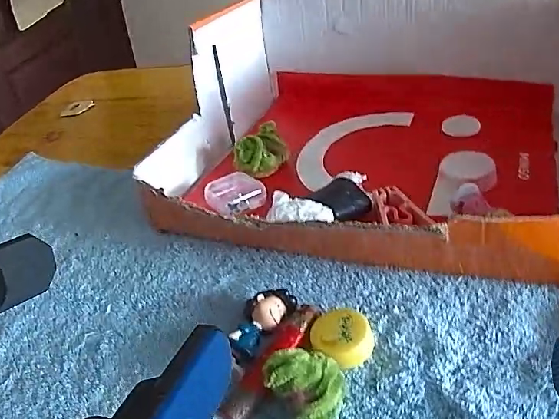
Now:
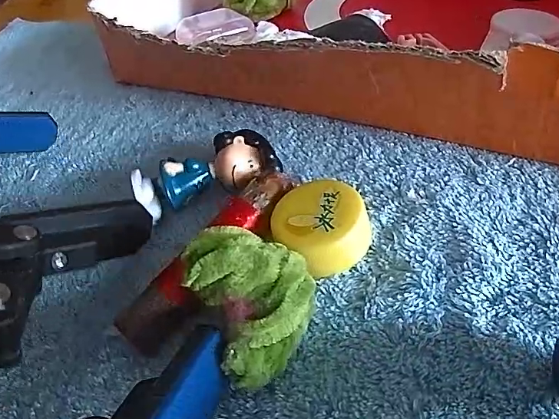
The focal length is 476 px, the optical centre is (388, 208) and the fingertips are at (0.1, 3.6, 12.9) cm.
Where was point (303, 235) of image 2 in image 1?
[333, 345]
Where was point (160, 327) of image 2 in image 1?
[248, 411]
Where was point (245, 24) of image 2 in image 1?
[256, 187]
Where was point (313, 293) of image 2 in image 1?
[343, 381]
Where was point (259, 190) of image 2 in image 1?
[299, 319]
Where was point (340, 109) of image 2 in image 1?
[339, 252]
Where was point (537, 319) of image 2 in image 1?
[481, 380]
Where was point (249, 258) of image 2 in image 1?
[304, 368]
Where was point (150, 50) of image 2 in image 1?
[192, 215]
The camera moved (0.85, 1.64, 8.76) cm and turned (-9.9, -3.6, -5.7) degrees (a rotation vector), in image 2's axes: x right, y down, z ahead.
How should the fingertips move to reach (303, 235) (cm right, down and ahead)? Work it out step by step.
In image 1: (333, 345)
Lens distortion: small
Corrected for the turn = (333, 345) rotated by (9.9, 3.6, 5.7) degrees = (356, 255)
Shift in x = 356 - 303 = 53 px
Pixels from centre = 356 - 388 = -32 px
Depth = (focal length * move right - pixels from centre * move ahead) / shift = (476 * 0.85 - (-32) * 8.76) / 53 = (404.6 - (-280.32)) / 53 = 684.92 / 53 = 12.9 cm
Right of the camera = (x - centre x) * depth / focal length = (303 - 388) * 12.9 / 476 = -2.3 cm
Down from the camera = (y - centre y) * depth / focal length = (235 - 208) * 12.9 / 476 = 0.7 cm
From the fingertips = (right, down, depth) - fingertips = (-2.3, 0.7, 12.9) - (0.1, 3.6, 12.9) = (-2.4, -2.9, 0.0) cm
Between the fingers? no
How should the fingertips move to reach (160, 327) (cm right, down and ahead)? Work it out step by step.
In image 1: (248, 411)
Lens distortion: noticeable, but triangulation still works here
Corrected for the turn = (248, 411) rotated by (9.9, 3.6, 5.7) degrees = (272, 305)
Shift in x = 272 - 160 = 112 px
Pixels from centre = 272 - 388 = -116 px
Depth = (focal length * move right - pixels from centre * move ahead) / shift = (476 * 0.85 - (-116) * 8.76) / 112 = (404.6 - (-1016.16)) / 112 = 1420.76 / 112 = 12.7 cm
Right of the camera ≈ -6.8 cm
Down from the camera ≈ 3.6 cm
From the fingertips = (right, down, depth) - fingertips = (-6.8, 3.6, 12.7) - (0.1, 3.6, 12.9) = (-6.9, 0.0, -0.2) cm
Between the fingers? no
